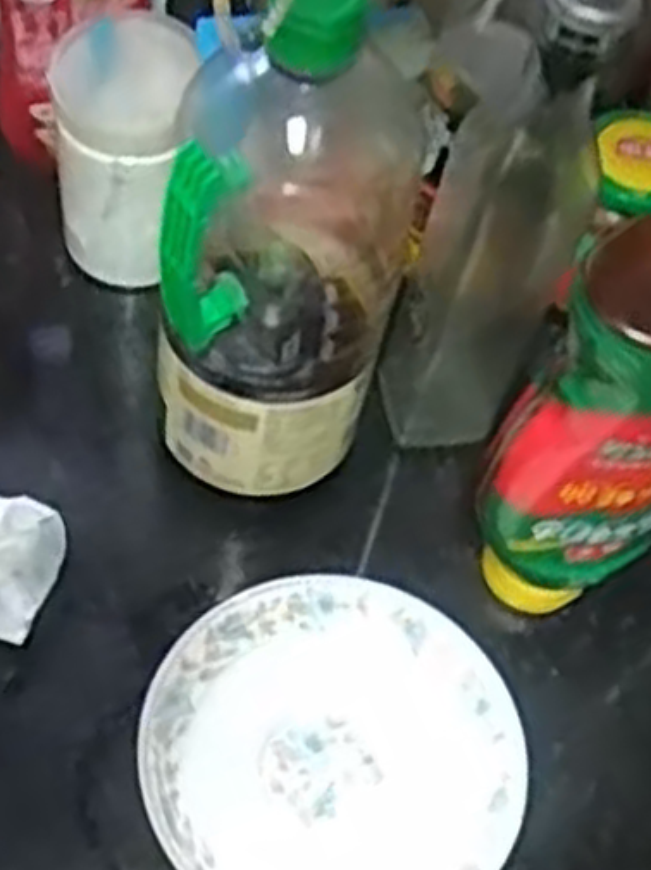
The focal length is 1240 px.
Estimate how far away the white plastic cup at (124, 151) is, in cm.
67.4
